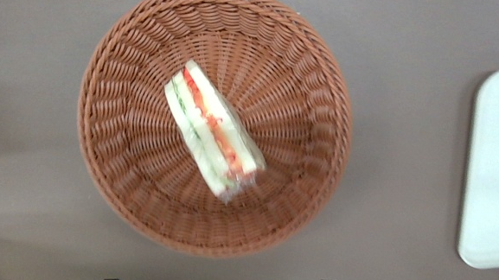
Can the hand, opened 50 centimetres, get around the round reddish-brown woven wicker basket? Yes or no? Yes
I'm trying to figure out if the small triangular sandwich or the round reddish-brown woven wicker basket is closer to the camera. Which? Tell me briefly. The small triangular sandwich is in front.
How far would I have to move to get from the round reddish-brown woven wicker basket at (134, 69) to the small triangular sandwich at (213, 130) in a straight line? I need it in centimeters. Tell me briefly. It's about 13.7 centimetres.
